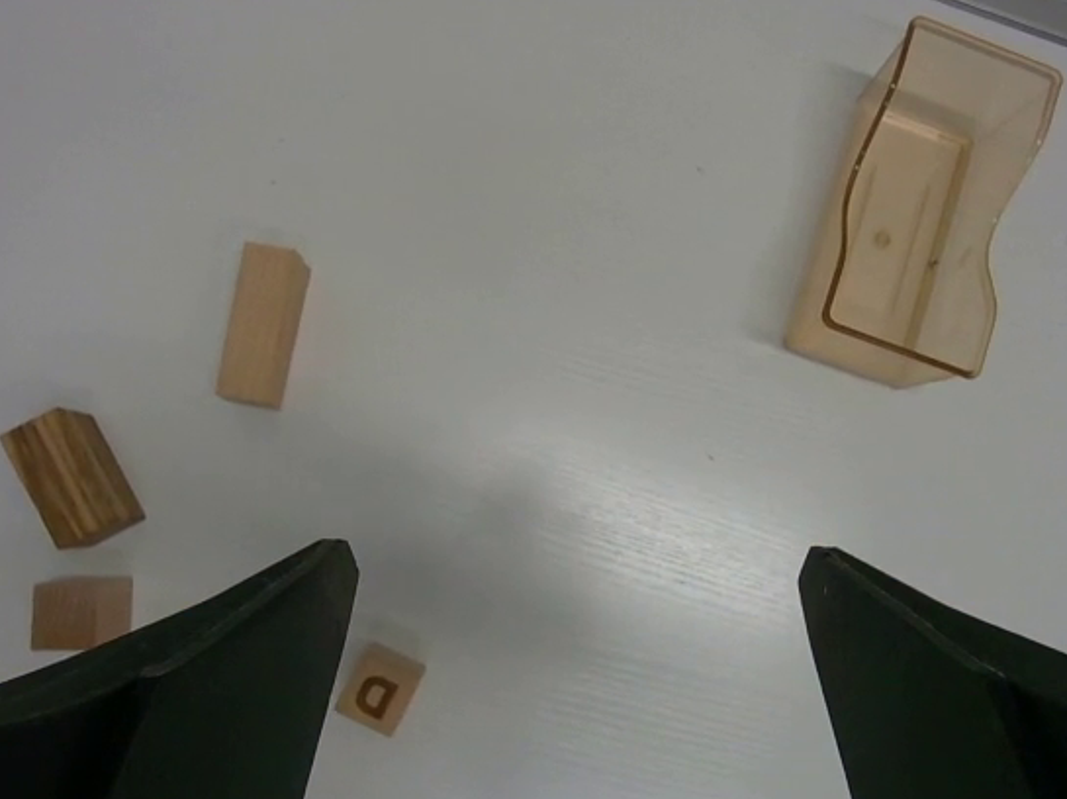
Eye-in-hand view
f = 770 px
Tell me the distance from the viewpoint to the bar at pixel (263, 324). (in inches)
around 14.2 inches

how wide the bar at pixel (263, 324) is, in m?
around 0.032 metres

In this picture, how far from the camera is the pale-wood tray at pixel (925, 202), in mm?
around 420 millimetres

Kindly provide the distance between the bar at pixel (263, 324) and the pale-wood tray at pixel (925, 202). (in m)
around 0.352 metres

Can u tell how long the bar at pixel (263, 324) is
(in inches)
around 3.0 inches

